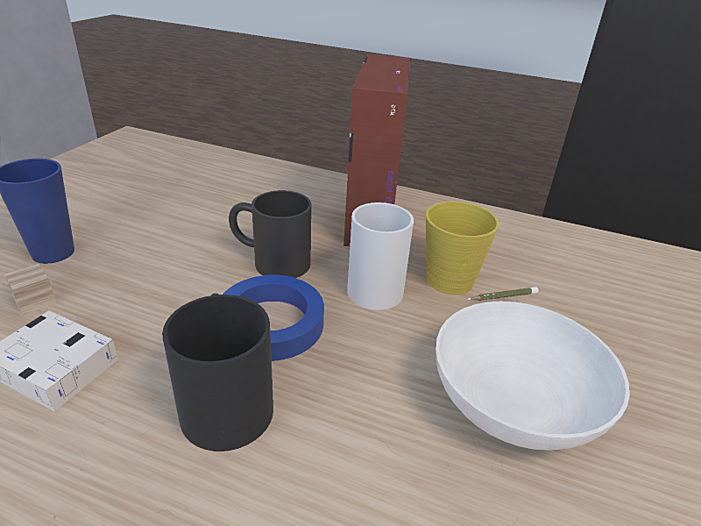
In camera coordinates, pixel (191, 317) has a depth of 42.8 centimeters.
Seen from the camera, the box @ (376, 132) lies at a depth of 59.7 centimeters.
A straight line from the box @ (376, 132) to the mug @ (378, 255) would be 15.2 centimeters long.
A straight line from the block @ (31, 288) to pixel (584, 204) would be 152.8 centimeters long.
